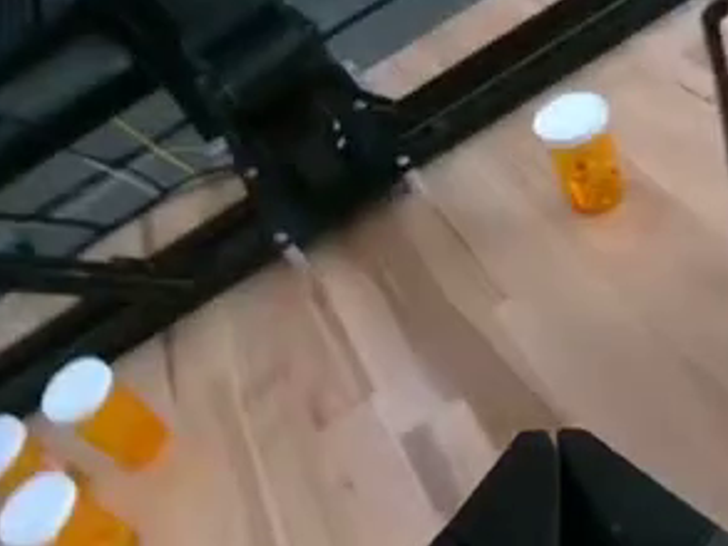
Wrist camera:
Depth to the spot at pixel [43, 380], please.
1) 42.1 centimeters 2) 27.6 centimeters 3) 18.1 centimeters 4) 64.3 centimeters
4
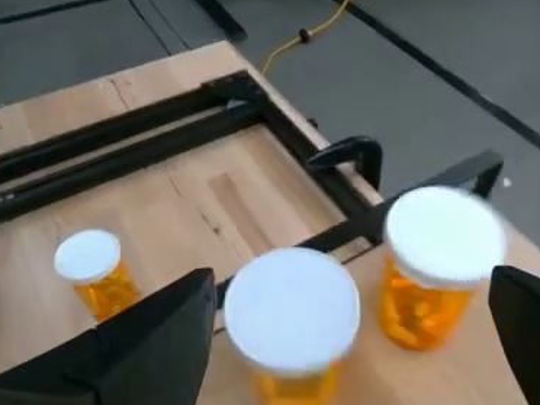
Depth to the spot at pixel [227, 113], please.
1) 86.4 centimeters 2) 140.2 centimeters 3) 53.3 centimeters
3
